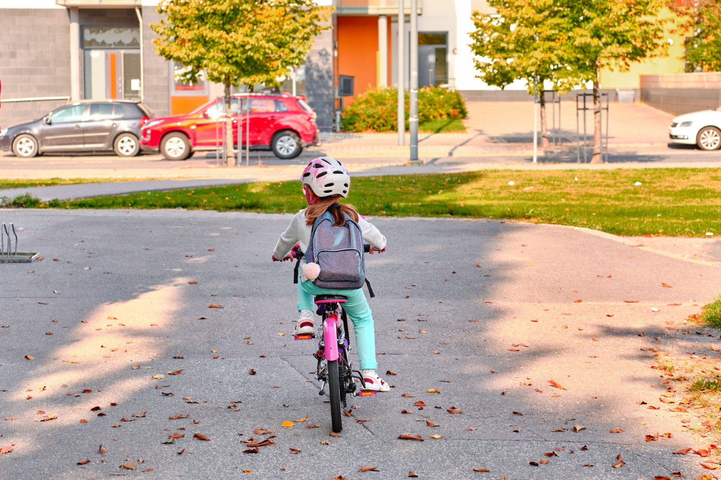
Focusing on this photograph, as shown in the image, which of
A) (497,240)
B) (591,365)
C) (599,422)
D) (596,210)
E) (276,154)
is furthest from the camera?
(276,154)

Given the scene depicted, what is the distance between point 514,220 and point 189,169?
1026cm

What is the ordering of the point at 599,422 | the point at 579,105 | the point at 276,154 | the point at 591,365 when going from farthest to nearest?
the point at 579,105 → the point at 276,154 → the point at 591,365 → the point at 599,422

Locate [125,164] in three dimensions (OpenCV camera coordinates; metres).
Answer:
(-6.01, -1.93, 22.69)

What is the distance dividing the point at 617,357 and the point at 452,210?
7.44 meters

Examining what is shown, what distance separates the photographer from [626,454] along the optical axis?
173 inches

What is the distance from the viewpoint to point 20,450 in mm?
4418

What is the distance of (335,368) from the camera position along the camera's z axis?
4.64 metres

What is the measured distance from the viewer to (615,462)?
428 centimetres

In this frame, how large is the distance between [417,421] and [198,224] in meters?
7.81

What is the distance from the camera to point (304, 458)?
14.3 ft

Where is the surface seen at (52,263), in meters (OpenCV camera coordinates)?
(-3.27, 0.25, 9.41)

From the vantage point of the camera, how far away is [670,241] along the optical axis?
1082 cm

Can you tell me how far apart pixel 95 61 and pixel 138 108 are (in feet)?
33.4

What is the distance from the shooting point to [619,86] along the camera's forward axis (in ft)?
142

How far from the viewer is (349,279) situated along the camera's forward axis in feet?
15.6

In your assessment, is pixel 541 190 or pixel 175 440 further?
pixel 541 190

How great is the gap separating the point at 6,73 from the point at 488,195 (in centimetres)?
2433

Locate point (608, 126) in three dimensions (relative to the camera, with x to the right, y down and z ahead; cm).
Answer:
(920, -421, 3284)

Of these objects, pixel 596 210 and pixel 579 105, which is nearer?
pixel 596 210

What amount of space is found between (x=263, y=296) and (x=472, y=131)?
2494 centimetres

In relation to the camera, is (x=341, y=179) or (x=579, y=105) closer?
(x=341, y=179)

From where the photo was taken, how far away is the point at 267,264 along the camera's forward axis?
31.6 ft
